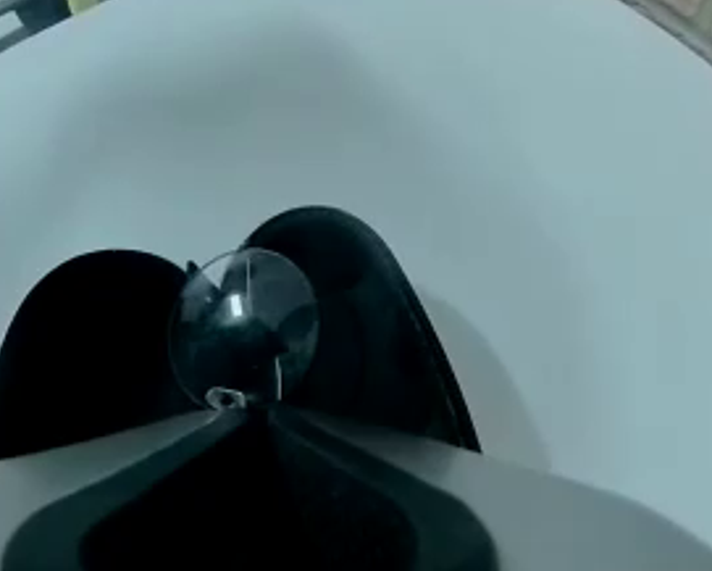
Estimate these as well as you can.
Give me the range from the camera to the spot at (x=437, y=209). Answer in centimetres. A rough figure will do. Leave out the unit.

18

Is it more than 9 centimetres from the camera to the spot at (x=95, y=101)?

Yes.

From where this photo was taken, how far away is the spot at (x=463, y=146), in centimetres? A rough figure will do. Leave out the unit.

19

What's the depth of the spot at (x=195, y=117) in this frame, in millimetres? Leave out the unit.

203

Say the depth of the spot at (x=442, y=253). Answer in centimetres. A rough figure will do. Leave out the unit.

17

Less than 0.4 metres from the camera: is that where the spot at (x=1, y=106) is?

Yes.

